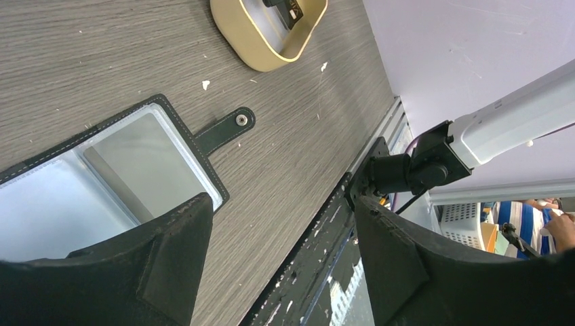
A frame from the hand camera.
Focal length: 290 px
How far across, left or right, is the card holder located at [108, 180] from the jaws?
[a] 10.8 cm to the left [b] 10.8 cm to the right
a
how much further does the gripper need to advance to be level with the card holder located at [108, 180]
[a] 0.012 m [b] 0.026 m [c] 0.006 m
b
